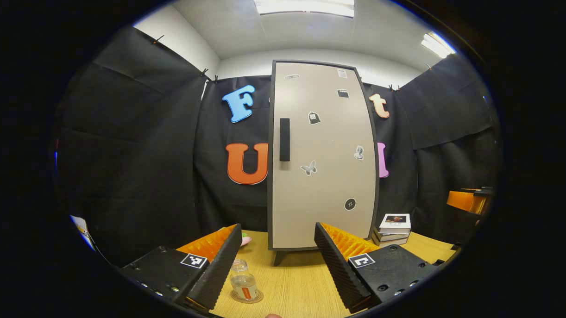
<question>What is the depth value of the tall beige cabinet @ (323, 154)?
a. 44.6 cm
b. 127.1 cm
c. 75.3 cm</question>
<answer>a</answer>
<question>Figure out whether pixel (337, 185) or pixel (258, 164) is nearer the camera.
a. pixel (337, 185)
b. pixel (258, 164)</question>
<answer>a</answer>
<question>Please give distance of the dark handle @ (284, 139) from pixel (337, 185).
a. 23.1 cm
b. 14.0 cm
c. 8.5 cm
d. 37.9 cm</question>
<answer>a</answer>
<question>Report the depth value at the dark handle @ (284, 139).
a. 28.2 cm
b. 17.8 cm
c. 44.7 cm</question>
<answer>c</answer>
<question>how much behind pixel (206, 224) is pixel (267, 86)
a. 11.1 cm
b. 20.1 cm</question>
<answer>b</answer>
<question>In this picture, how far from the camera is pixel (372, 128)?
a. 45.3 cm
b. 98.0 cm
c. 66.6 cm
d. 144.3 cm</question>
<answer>a</answer>
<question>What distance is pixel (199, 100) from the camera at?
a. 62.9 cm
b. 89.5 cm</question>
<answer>b</answer>
